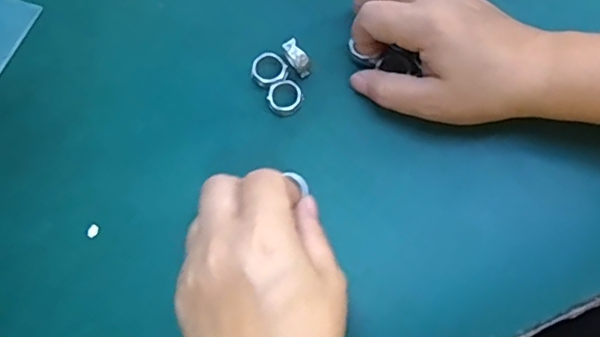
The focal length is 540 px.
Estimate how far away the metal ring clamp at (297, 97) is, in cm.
32.6
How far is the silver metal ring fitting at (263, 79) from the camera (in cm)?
33.4
